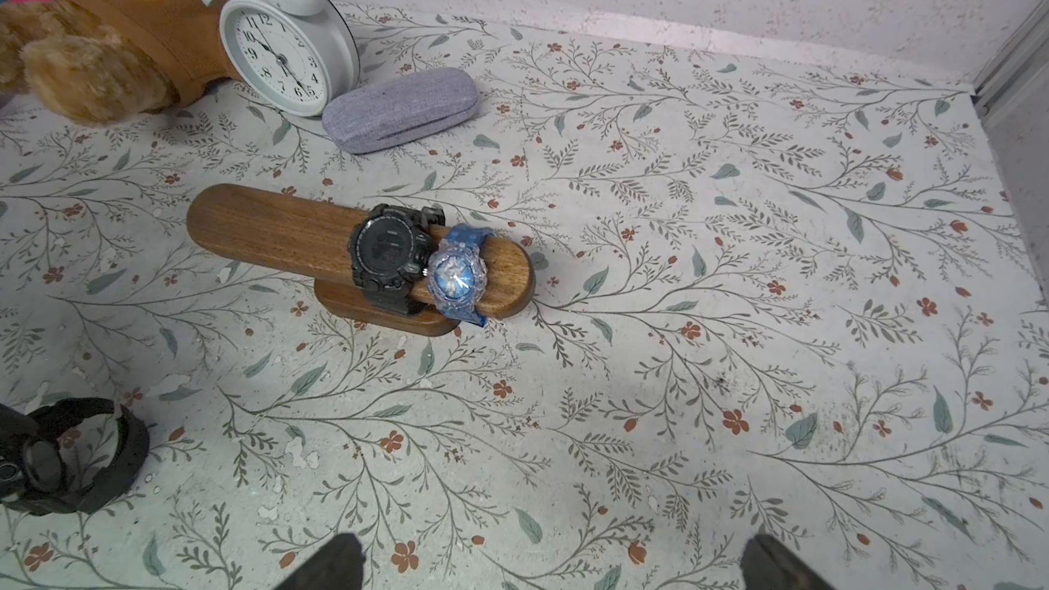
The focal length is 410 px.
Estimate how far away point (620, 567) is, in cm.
26.8
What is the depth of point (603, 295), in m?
0.358
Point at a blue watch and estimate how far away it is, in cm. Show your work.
Pixel: (457, 274)
Edge pixels: (425, 273), (486, 276)
Apparent size = sqrt((486 - 425)^2 + (276 - 273)^2) = 61 px
True size ≈ 3.8 cm
Distance = focal length * true size / apparent size = 410 * 3.8 / 61 = 25.5 cm
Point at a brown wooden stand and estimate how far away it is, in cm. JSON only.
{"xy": [274, 225], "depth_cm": 28.8}
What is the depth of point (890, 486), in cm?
28.9
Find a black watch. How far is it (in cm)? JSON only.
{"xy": [387, 250], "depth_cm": 26.4}
